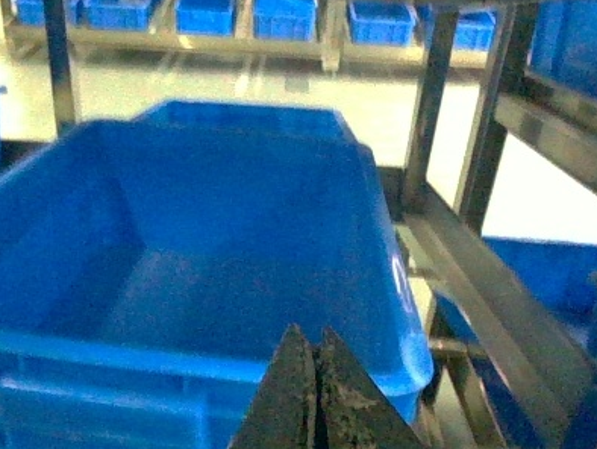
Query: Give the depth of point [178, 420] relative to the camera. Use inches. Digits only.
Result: 11.5
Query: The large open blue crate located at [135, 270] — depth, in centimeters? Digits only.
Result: 69.4
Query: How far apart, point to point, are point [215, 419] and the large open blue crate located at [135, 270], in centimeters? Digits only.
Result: 42.0
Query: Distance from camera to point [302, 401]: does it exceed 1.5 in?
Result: yep
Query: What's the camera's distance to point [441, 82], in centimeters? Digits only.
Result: 105.3
